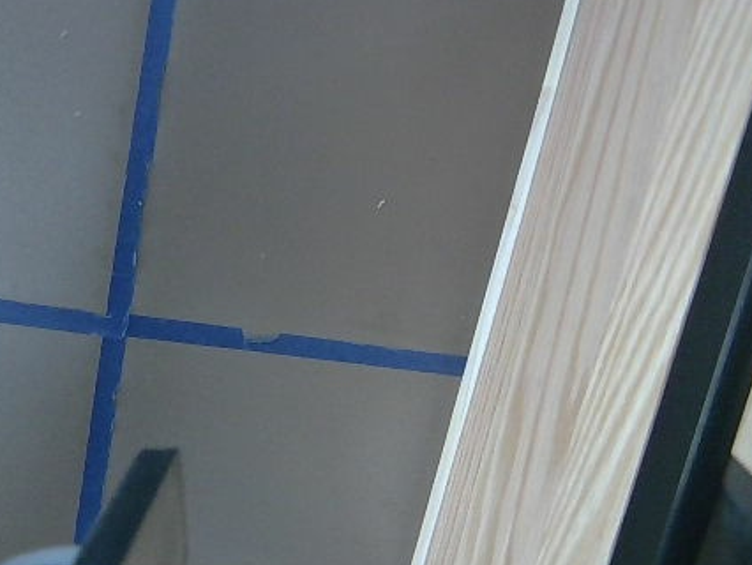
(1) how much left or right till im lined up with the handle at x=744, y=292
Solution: 4.4 centimetres to the right.
